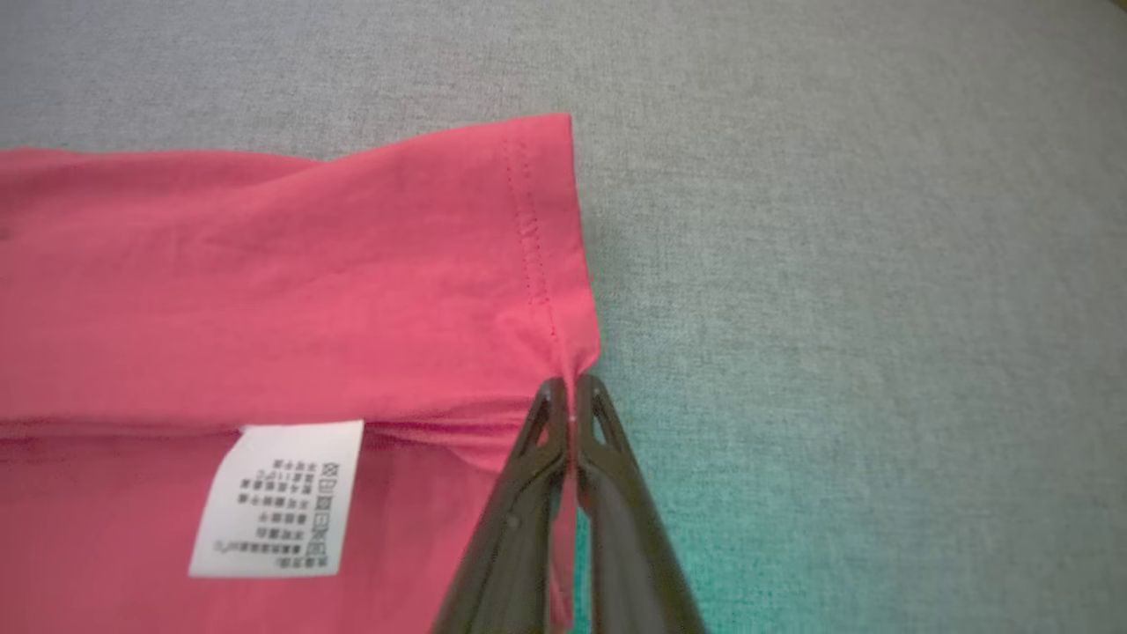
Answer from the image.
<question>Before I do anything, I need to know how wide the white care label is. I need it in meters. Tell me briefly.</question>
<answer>About 0.026 meters.</answer>
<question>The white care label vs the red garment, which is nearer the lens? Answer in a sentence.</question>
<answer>The white care label sits closer.</answer>
